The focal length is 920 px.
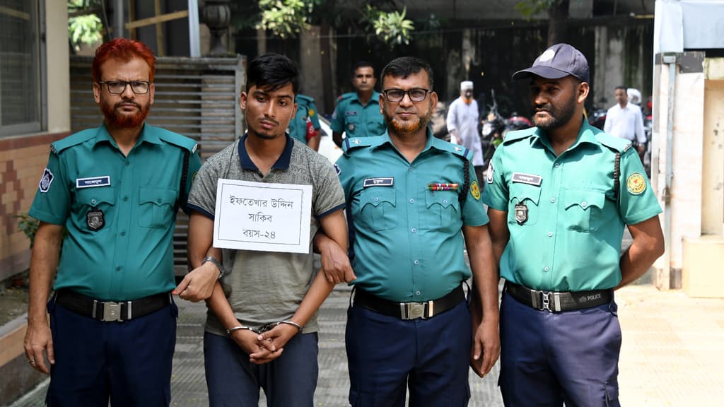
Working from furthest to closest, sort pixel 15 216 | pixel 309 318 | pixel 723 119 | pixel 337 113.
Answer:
pixel 337 113, pixel 723 119, pixel 15 216, pixel 309 318

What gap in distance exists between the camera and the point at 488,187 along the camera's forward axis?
13.1 ft

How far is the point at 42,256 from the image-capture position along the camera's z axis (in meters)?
3.57

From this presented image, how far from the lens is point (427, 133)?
386 cm

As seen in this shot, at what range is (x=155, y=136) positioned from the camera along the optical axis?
3.73 metres

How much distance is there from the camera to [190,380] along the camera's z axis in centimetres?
582

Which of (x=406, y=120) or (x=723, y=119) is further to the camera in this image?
(x=723, y=119)

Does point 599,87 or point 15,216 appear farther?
point 599,87

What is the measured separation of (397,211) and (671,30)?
532cm

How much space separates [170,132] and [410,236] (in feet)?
3.66

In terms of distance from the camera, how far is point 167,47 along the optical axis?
1097 cm

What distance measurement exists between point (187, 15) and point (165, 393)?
7394mm

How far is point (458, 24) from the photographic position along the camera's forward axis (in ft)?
64.6

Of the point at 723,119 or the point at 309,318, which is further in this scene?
the point at 723,119

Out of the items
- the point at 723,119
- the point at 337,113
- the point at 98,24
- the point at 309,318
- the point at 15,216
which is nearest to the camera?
the point at 309,318

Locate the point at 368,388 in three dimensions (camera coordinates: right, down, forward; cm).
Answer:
(2, 74, 371)

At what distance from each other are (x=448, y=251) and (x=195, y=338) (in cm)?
352

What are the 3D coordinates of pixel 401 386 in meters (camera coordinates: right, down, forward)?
(0.16, 0.74, 3.73)

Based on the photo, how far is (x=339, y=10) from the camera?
1872 centimetres

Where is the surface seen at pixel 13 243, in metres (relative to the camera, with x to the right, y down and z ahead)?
(-2.50, 0.29, 6.62)

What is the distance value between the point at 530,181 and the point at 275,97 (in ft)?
3.72

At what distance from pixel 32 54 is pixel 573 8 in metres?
14.7

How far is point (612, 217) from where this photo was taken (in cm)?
375
